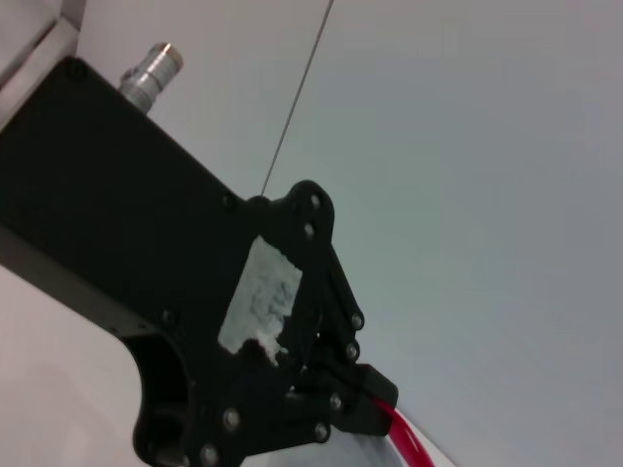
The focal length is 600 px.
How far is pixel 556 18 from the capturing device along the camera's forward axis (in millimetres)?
352

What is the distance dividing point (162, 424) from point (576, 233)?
11.56 inches

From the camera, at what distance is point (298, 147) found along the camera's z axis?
50.6 centimetres

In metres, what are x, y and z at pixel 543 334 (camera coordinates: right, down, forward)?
(0.142, 0.062, 0.370)

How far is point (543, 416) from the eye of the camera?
37.6 cm

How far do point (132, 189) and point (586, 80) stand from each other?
0.304m

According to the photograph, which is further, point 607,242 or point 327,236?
point 607,242

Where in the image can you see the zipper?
(404, 439)

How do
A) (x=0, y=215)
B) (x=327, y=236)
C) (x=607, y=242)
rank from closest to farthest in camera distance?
(x=0, y=215) → (x=327, y=236) → (x=607, y=242)

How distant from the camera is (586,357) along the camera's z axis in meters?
0.353

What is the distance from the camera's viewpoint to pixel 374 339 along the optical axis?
465 millimetres

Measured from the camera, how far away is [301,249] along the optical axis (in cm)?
14.4

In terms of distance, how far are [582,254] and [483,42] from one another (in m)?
0.146

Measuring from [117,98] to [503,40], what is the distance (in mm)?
315

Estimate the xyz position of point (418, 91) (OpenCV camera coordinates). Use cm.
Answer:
(7.4, -9.9, 41.9)

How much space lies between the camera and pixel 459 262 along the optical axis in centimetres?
40.7

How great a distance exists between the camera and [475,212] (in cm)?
39.5

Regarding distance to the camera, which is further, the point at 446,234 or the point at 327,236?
the point at 446,234
